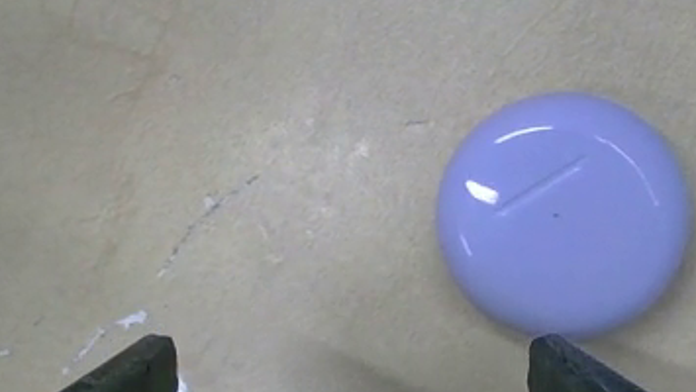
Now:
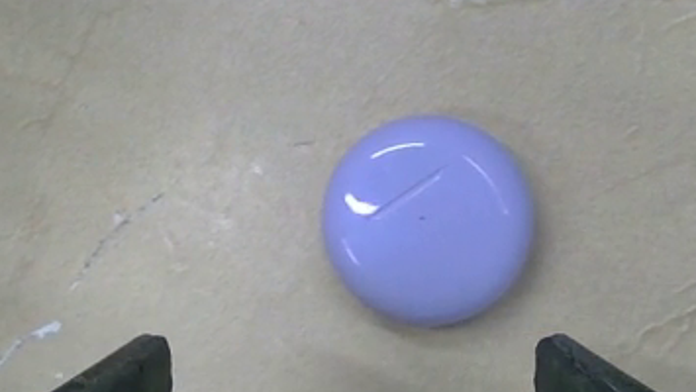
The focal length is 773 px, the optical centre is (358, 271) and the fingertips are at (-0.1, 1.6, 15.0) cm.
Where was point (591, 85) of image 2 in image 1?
out of view
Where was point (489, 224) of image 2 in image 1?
[634, 223]
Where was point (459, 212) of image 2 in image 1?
[599, 209]
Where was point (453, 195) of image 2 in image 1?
[594, 187]
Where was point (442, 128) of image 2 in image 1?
[580, 107]
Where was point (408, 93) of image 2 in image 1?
[541, 65]
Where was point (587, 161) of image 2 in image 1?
out of view
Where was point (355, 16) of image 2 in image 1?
out of view
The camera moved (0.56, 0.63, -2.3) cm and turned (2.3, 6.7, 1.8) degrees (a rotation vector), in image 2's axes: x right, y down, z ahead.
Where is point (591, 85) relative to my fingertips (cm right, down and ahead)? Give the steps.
Match in image 1: out of view, so can't triangulate
Estimated depth ≈ 18.8 cm
Right of the camera = (x - centre x) × depth / focal length = (591 - 358) × 18.8 / 773 = 5.7 cm
Down from the camera = (y - centre y) × depth / focal length = (85 - 271) × 18.8 / 773 = -4.5 cm
From the fingertips = (right, down, depth) - fingertips = (5.7, -4.5, 18.8) - (-0.1, 1.6, 15.0) = (5.8, -6.1, 3.8) cm
Is that point where the fingertips would close? no
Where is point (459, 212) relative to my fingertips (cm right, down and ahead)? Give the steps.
Match in image 1: (599, 209)
Lens distortion: small
With the camera's turn undone = (599, 209) rotated by (-2.3, -6.7, -1.8) degrees = (501, 236)
Disparity in x = 501 - 459 = 42 px
Pixels from centre = 501 - 358 = 143 px
Depth = (focal length × move right - pixels from centre × move ahead) / disparity = (773 × 0.56 - 143 × (-2.3)) / 42 = (432.88 - (-328.9)) / 42 = 761.78 / 42 = 18.1 cm
Right of the camera = (x - centre x) × depth / focal length = (459 - 358) × 18.1 / 773 = 2.4 cm
Down from the camera = (y - centre y) × depth / focal length = (212 - 271) × 18.1 / 773 = -1.4 cm
From the fingertips = (right, down, depth) - fingertips = (2.4, -1.4, 18.1) - (-0.1, 1.6, 15.0) = (2.5, -3.0, 3.1) cm
Is that point where the fingertips would close? no
